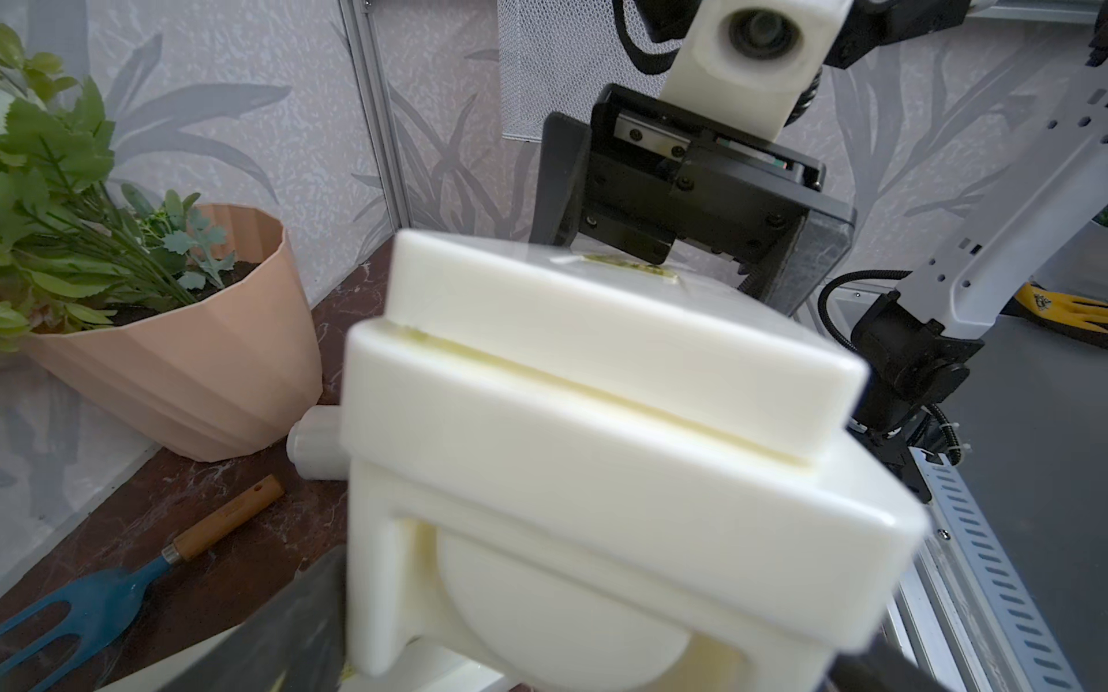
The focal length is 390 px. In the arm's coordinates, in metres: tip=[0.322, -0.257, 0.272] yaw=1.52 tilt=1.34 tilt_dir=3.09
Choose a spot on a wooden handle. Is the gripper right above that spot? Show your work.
Wooden handle: at (228, 517)
Going straight down, the gripper lands at: (552, 563)
Offset right in the picture ~ -0.284 m
Offset up in the picture ~ 0.129 m
Picture right, in the arm's axes = (cos(yaw), sin(yaw)) = (cos(1.52), sin(1.52)) = (0.051, 0.999)
Picture up, in the arm's axes = (-sin(yaw), cos(yaw)) = (-0.999, 0.051)
Move = offset right * picture right + offset up * picture up = -0.284 * (0.051, 0.999) + 0.129 * (-0.999, 0.051) = (-0.143, -0.277) m
Goal = tip + move = (0.322, -0.257) + (-0.143, -0.277) = (0.179, -0.534) m
Length of the move = sqrt((-0.143)**2 + (-0.277)**2) = 0.312 m
Lined up (within 0.02 m)? 0.312 >= 0.02, so no
